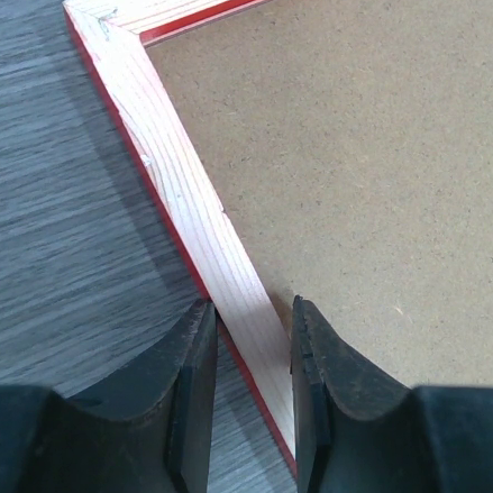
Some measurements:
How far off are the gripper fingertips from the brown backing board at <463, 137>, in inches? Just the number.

4.0

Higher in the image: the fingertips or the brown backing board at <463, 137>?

the brown backing board at <463, 137>

